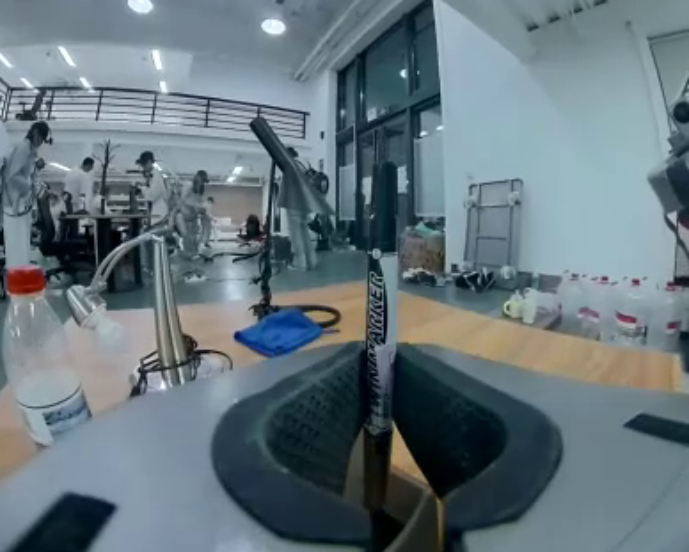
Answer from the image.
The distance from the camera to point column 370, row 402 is 0.3 feet.
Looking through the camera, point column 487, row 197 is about 8.1 feet away.
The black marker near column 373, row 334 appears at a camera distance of 0.3 feet.
